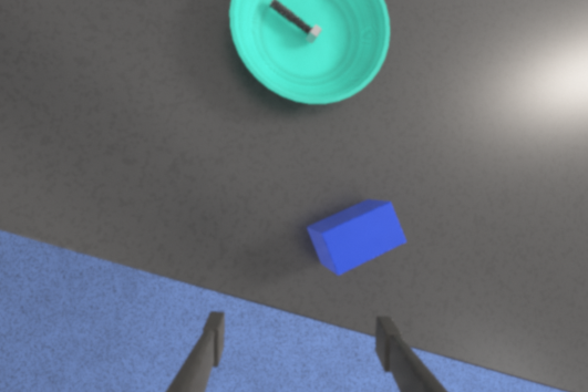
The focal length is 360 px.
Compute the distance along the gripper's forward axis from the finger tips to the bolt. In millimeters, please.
105 mm

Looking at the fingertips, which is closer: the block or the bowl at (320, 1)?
The block

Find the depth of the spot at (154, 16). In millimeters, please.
255 mm

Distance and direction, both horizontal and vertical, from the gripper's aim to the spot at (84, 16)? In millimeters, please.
Left by 143 mm and up by 172 mm

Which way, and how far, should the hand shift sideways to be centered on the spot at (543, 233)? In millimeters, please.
Right by 212 mm

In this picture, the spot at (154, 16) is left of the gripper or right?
Left

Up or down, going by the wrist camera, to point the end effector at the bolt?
Up

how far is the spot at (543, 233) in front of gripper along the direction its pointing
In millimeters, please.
145 mm

